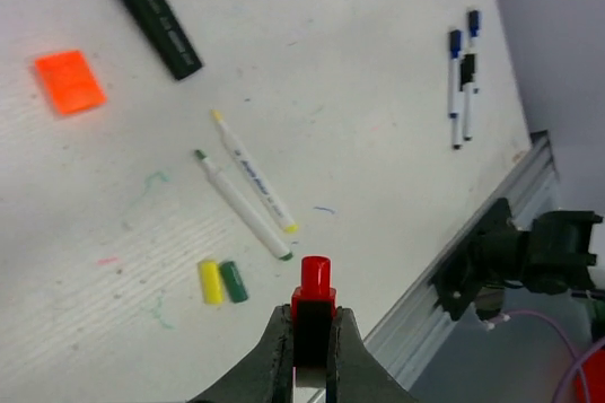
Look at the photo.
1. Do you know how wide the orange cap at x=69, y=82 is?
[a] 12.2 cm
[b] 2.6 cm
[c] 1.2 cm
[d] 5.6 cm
b
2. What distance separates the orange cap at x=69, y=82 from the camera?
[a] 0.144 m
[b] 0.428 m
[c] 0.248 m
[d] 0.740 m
c
